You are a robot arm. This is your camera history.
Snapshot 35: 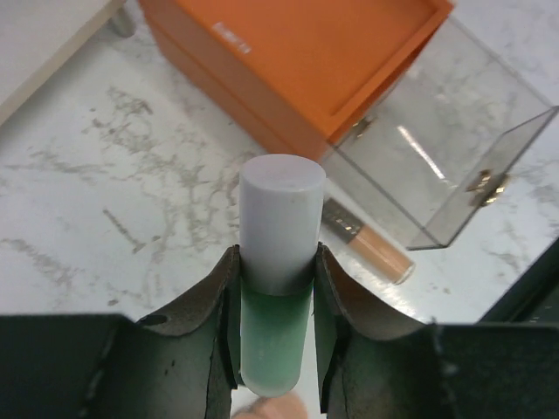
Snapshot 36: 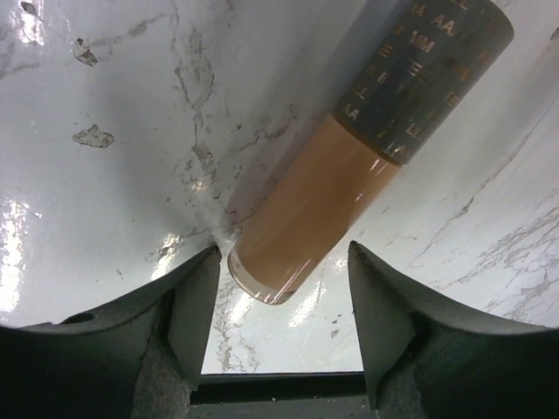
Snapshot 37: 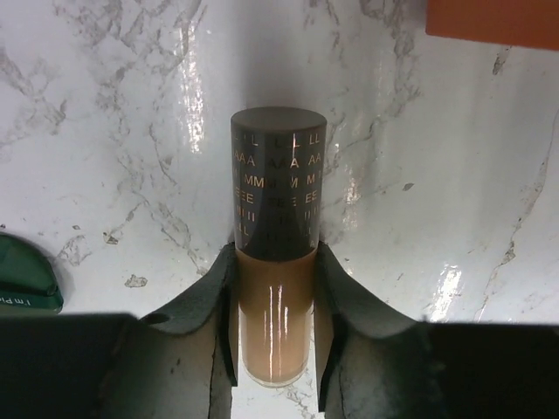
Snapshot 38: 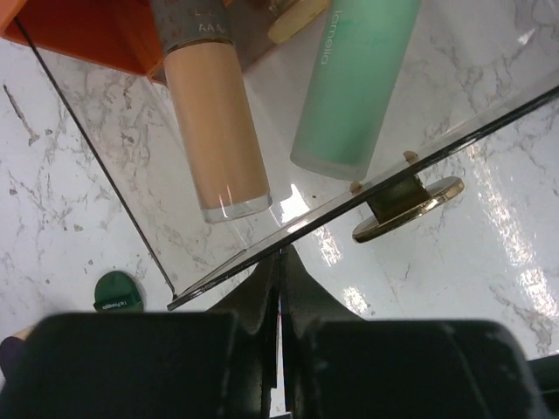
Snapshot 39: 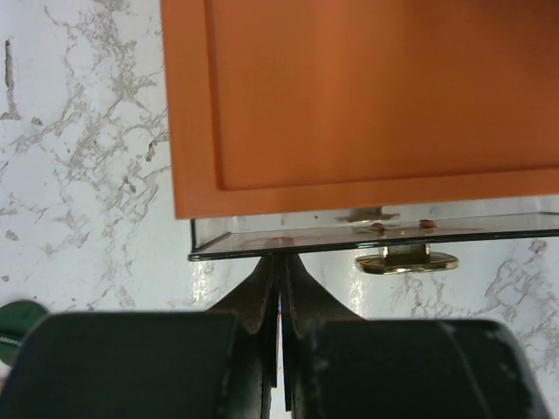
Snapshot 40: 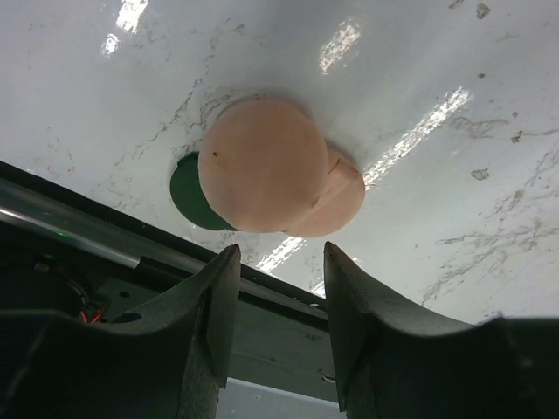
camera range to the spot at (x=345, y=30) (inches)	5
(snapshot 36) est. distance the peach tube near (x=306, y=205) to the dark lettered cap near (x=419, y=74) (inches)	2
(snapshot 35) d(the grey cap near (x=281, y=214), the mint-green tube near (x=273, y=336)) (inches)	2
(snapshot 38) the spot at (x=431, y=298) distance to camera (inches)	9
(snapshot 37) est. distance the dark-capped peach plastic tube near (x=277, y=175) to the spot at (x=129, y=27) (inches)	3
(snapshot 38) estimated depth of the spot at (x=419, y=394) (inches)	1
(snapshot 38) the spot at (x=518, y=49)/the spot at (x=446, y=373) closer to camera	spot at (x=446, y=373)
